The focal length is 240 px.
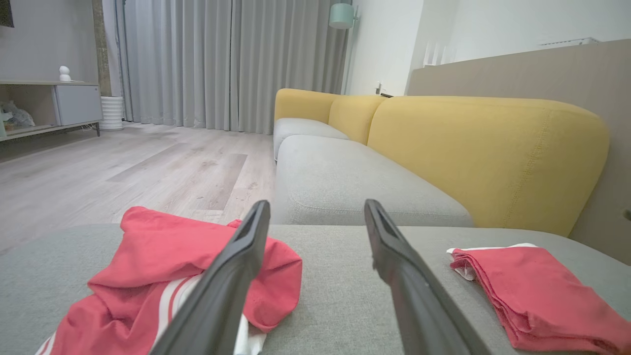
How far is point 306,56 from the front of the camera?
330.9 cm

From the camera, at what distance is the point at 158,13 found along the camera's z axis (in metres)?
2.826

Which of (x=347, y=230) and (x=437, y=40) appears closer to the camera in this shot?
(x=347, y=230)

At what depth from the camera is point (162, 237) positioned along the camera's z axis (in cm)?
22.8

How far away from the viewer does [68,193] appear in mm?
1168

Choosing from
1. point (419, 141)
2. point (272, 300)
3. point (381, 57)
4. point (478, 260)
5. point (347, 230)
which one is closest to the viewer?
point (272, 300)

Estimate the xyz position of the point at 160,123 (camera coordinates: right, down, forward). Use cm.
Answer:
(-212.2, -90.8, 325.3)

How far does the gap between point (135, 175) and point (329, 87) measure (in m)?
2.786

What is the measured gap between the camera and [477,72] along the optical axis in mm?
1175

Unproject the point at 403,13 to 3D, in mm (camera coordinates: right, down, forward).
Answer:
(710, -1429, 1900)

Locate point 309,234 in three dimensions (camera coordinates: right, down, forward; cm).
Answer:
(-1.0, 7.2, 38.3)

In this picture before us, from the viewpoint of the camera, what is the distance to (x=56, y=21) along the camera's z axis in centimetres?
197.5

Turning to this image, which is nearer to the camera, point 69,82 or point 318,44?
point 69,82

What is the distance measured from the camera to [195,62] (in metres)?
3.073

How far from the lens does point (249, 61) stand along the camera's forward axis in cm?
320.1

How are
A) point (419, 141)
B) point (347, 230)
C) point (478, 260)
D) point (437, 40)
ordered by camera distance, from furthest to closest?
point (437, 40) > point (419, 141) > point (347, 230) > point (478, 260)

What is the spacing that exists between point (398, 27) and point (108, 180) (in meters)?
2.373

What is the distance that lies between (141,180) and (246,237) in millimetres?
1699

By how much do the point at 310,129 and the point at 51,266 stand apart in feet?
5.954

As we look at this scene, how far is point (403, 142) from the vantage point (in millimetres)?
1220

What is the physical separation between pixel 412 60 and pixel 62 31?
3.110 meters

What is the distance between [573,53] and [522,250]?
949 millimetres
